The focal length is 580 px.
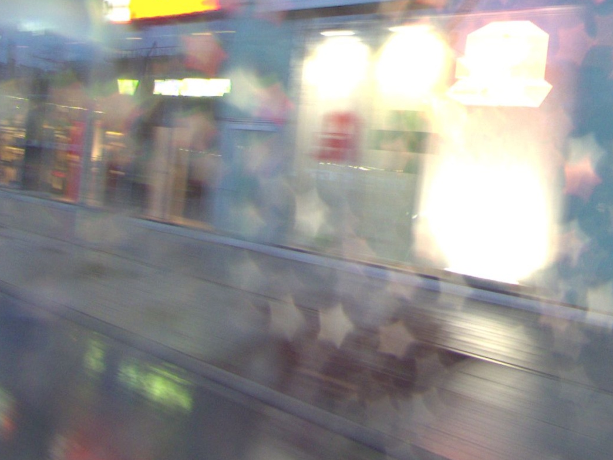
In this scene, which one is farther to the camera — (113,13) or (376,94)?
(113,13)

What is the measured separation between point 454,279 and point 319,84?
13.3 ft

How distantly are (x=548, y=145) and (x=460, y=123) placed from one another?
150 cm

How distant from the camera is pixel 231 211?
38.6 ft

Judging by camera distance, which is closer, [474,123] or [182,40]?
[474,123]

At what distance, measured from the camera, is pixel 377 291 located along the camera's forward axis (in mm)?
8423

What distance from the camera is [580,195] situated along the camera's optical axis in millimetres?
7215

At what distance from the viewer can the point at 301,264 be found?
33.8 ft

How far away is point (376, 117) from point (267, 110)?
21.2ft

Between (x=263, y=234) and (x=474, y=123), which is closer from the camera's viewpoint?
(x=474, y=123)

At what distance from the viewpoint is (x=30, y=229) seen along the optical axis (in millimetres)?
11896

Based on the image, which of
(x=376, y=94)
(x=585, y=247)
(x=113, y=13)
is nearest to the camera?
(x=376, y=94)

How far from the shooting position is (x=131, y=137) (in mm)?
14079

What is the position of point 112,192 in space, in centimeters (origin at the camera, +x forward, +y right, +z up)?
(1574, -480, 92)

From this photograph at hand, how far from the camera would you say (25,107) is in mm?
17334

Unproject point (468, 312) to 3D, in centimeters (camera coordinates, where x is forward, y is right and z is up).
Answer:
(739, 212, -104)

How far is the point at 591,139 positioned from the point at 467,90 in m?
2.01

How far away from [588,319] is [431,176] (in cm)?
306

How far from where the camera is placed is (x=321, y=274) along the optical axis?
9322mm

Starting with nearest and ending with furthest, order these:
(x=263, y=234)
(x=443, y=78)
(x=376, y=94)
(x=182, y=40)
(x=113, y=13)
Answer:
(x=376, y=94)
(x=113, y=13)
(x=443, y=78)
(x=263, y=234)
(x=182, y=40)

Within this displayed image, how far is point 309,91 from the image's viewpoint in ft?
18.1

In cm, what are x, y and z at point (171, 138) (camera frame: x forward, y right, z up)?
(1304, -282, 189)

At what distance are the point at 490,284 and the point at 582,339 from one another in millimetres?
1575
